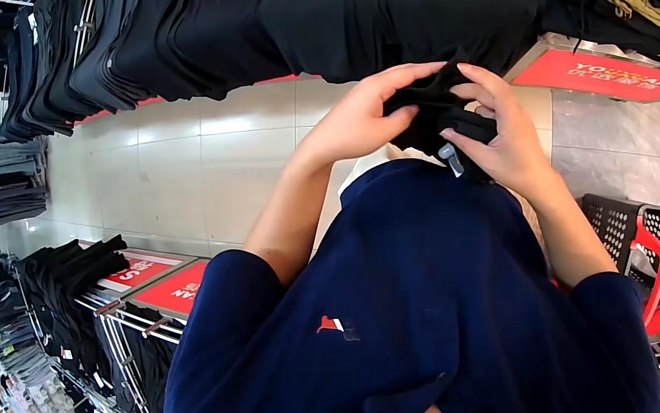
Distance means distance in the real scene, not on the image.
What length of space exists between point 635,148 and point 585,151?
0.973 feet

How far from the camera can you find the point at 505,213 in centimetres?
39.4

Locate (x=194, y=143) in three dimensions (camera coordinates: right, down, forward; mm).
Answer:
(-763, -344, 1710)

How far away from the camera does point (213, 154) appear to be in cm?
169.4

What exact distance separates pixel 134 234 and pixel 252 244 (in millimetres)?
2019

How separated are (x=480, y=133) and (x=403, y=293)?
16.9 cm

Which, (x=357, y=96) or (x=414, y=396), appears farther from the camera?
(x=357, y=96)

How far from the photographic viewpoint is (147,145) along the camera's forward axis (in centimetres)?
181.0

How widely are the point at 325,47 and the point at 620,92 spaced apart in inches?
51.58

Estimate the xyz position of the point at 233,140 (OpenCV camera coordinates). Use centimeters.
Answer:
(-51.2, -34.5, 166.1)

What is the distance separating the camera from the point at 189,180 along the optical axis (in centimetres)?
176.7

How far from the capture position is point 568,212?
28.4cm

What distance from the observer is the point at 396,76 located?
294 millimetres

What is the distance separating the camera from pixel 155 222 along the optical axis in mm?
1887

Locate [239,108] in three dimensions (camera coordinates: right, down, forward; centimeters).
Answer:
(-47.5, -49.7, 159.5)

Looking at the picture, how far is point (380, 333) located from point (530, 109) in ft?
4.369

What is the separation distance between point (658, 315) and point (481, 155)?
1067mm

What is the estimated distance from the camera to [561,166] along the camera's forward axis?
3.886ft

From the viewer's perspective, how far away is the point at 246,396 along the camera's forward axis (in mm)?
197

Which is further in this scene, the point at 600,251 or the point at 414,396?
the point at 600,251
